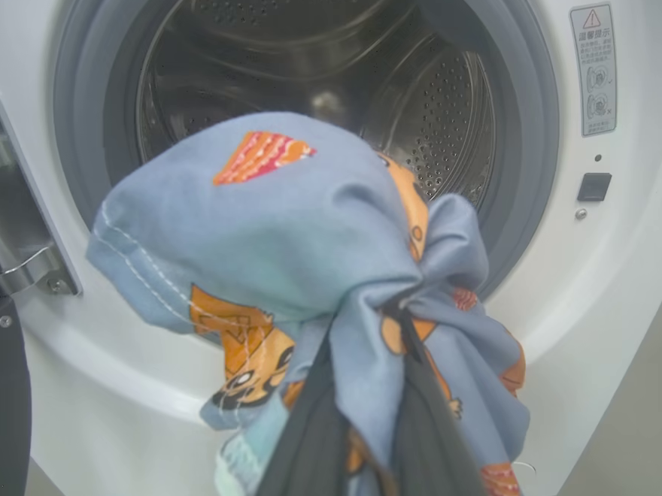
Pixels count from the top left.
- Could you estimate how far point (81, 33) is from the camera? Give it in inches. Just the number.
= 8.0
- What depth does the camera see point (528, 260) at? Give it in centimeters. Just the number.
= 28.5
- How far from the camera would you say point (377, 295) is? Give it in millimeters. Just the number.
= 67
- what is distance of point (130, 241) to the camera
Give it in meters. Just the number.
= 0.094
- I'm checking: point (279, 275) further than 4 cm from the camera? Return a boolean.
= True
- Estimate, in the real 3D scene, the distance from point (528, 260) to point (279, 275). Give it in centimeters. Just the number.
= 27.2
